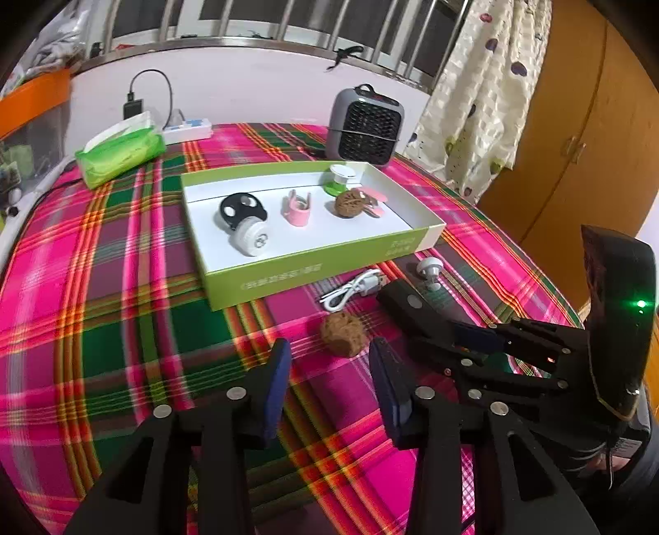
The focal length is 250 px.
Q: Of the two, the point at <183, 179> and the point at <157, 157>, which one is farther back? Return JSON.
A: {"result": "point at <157, 157>"}
Q: Of the two, the point at <332, 88> and the point at <315, 243>, which one is farther back? Return JSON.
A: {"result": "point at <332, 88>"}
Q: Of the two, the point at <288, 221> and the point at <442, 404>, which one is farther back? Return JSON.
A: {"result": "point at <288, 221>"}
Q: Depth to the point at <448, 472>, please. Measure in m. Return JSON.
A: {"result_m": 0.042}
Q: How far does the point at <315, 243> sit from the point at <448, 472> in m? Return JSON.
A: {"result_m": 0.203}
Q: Find the distance between the point at <332, 88> and the point at <442, 404>. Measure in m. Return JSON.
A: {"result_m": 0.712}
